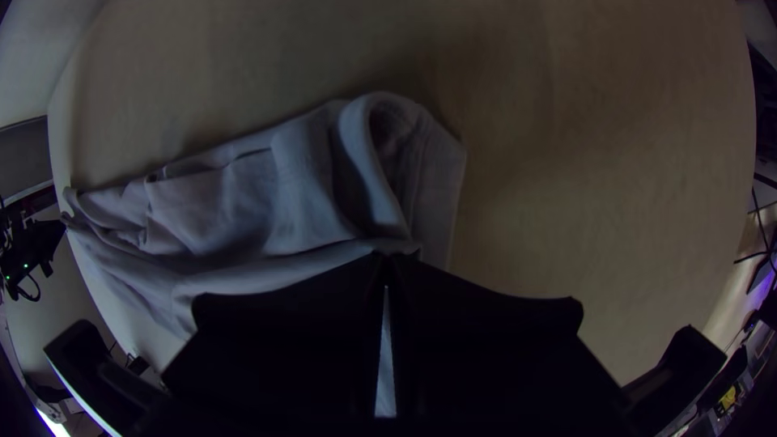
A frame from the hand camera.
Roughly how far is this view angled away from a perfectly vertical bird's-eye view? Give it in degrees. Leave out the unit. 24
